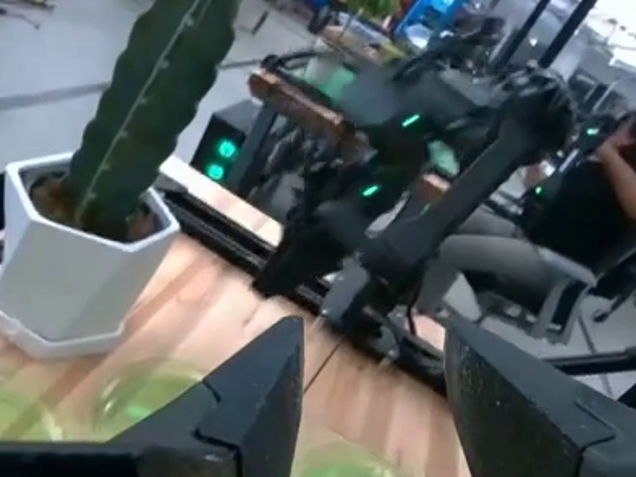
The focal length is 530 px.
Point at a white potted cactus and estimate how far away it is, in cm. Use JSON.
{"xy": [91, 222], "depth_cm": 43.4}
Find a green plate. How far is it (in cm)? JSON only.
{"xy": [141, 390], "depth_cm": 49.2}
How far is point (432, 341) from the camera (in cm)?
79.7
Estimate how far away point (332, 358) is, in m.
0.68
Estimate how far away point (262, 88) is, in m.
1.67
